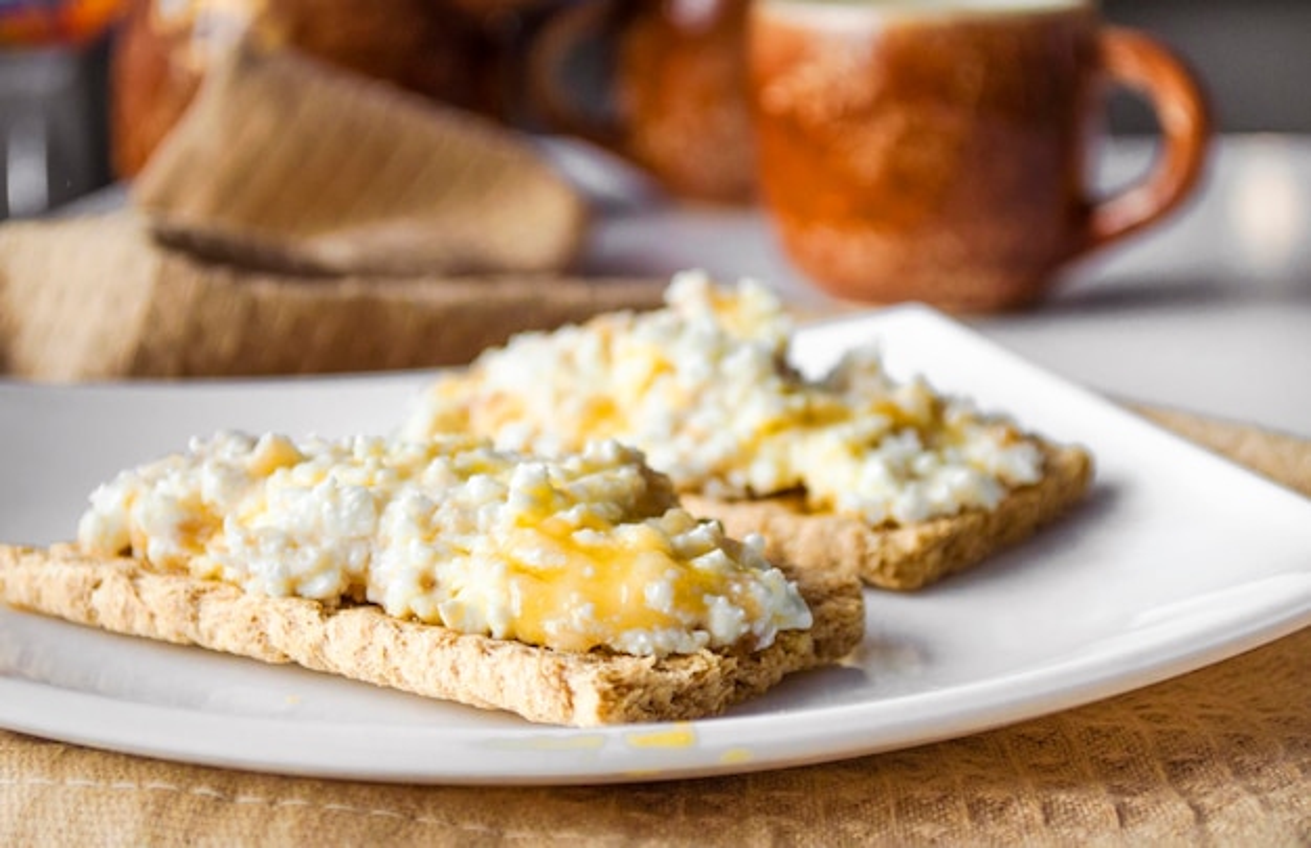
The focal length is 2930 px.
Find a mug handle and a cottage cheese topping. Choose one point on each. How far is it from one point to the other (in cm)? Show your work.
Mug handle: pixel (1175, 132), depth: about 65.7 cm
Cottage cheese topping: pixel (451, 541), depth: about 42.5 cm
Gap in the image plane: about 16.8 cm
Depth gap = 65.7 - 42.5 = 23.2 cm
Distance = sqrt(gap in the image plane^2 + depth gap^2) = sqrt(16.8^2 + 23.2^2) = 28.6 cm
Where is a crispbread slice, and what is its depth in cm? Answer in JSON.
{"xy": [903, 541], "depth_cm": 46.2}
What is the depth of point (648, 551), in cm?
41.8
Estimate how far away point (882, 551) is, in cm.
46.2
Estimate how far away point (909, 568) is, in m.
0.461
